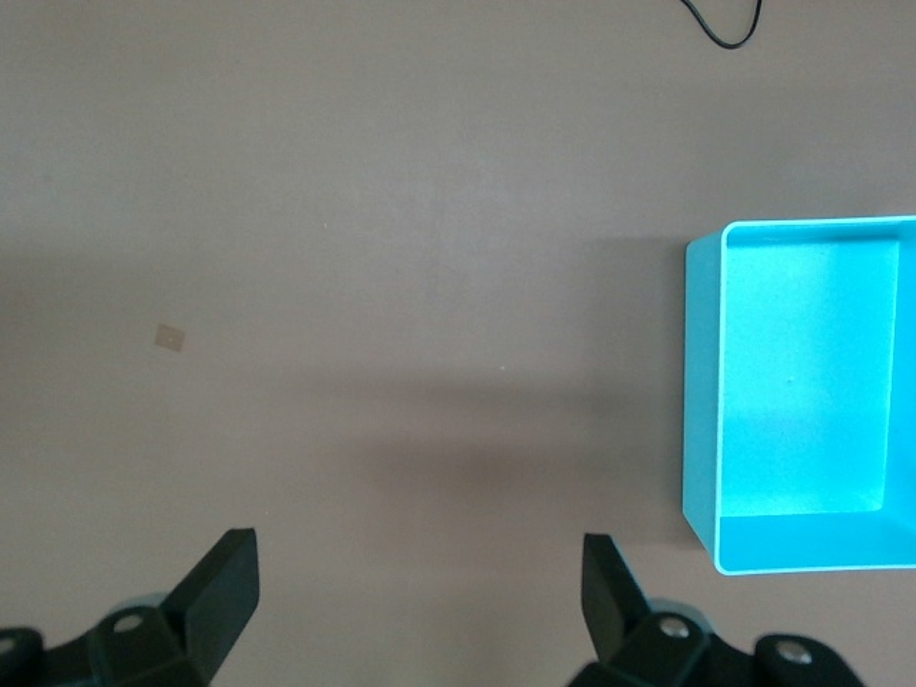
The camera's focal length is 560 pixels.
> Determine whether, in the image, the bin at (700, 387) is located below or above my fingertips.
above
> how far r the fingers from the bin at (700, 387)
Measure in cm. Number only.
44.8
